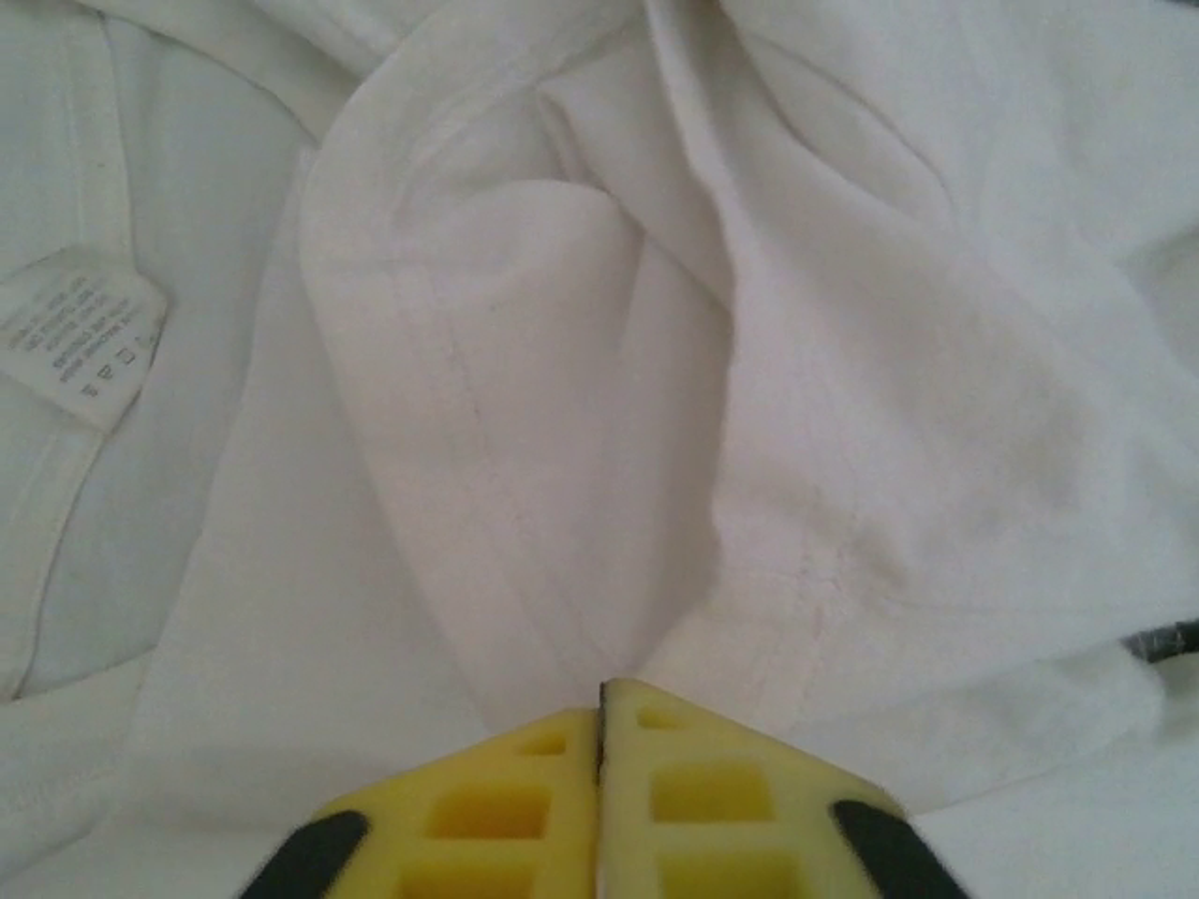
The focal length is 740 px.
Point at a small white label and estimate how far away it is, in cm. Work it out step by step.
Position in the image: (81, 317)
Opposite edges: (37, 394), (114, 259)
Span in pixels = √((114 − 37)² + (394 − 259)²) = 155 px
Physical span ≈ 3.2 cm
Depth = focal length × physical span ÷ span in pixels = 740 × 3.2 ÷ 155 = 15.3 cm
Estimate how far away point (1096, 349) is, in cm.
16.5
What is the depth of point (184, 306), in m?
0.152
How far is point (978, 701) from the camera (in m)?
0.163
